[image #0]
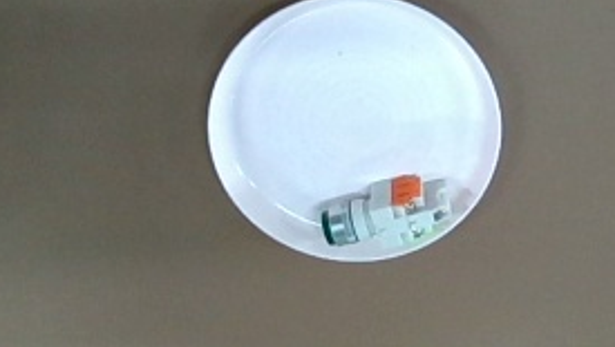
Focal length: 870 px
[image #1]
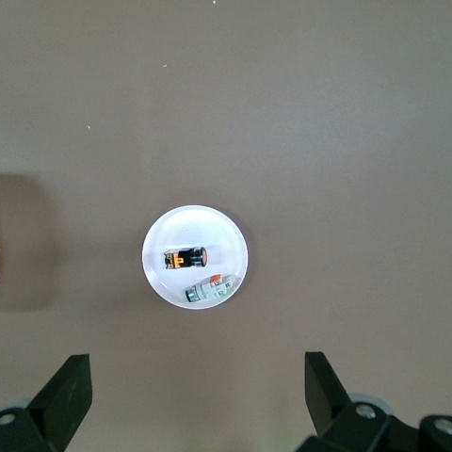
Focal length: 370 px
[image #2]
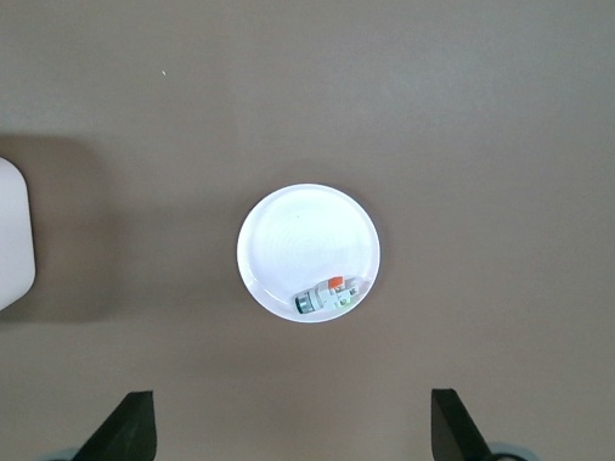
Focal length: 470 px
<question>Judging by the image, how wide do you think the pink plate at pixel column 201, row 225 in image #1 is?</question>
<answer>185 mm</answer>
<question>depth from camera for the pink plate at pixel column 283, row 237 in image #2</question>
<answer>619 mm</answer>
